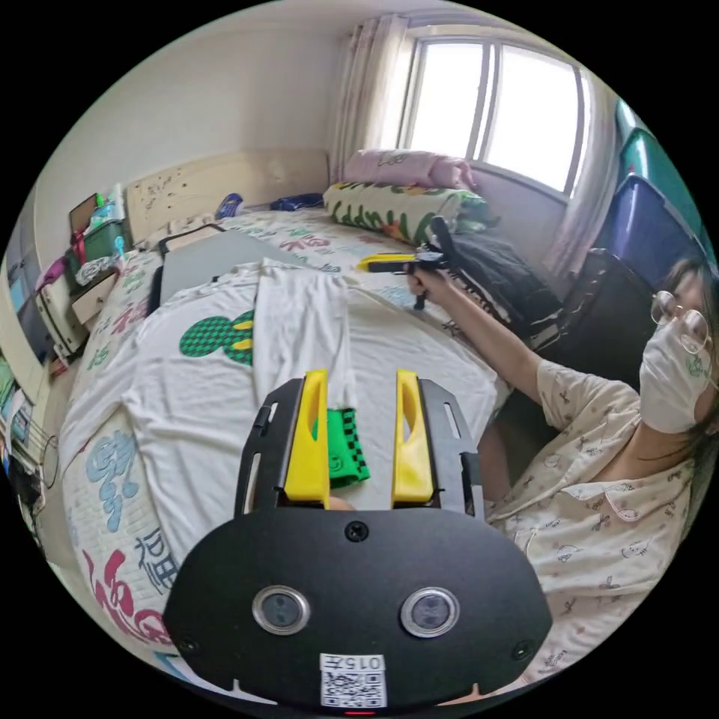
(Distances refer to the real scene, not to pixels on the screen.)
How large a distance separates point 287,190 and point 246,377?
8.958ft

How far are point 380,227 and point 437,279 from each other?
3.151 feet

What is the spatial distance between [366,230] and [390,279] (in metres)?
0.83

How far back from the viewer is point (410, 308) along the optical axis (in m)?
0.62

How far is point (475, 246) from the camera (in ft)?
2.06

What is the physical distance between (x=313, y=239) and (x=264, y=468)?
1.18m

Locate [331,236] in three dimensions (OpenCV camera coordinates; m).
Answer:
(-0.194, -0.768, 1.091)

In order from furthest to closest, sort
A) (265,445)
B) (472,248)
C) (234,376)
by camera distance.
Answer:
(472,248)
(234,376)
(265,445)

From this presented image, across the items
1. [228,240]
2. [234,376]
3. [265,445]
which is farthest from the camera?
[228,240]

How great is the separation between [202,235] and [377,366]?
1779mm

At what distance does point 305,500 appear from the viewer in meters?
0.06

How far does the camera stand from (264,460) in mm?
69

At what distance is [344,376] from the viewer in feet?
1.31

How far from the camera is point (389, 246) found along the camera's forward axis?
3.380 feet

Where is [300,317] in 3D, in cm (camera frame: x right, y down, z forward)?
(-15.8, -12.3, 49.9)

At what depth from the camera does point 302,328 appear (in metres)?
0.47

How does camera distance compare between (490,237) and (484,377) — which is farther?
(490,237)

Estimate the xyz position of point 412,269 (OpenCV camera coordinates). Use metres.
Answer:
(0.119, -0.241, 0.483)

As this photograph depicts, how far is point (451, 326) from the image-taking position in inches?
23.38

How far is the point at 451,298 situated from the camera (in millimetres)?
490

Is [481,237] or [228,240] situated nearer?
[481,237]

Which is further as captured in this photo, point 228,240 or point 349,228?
point 349,228

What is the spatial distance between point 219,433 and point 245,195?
2665mm
